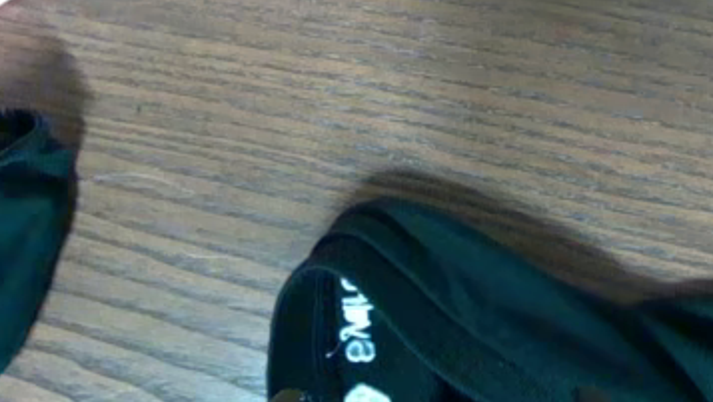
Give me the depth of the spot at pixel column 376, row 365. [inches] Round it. 8
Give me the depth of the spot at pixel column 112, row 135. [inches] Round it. 9
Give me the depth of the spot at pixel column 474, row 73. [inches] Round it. 8
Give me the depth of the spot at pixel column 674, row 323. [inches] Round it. 8
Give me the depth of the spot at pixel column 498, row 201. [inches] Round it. 8
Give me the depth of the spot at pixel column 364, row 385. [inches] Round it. 8
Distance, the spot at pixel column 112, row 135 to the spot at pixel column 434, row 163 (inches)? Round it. 4
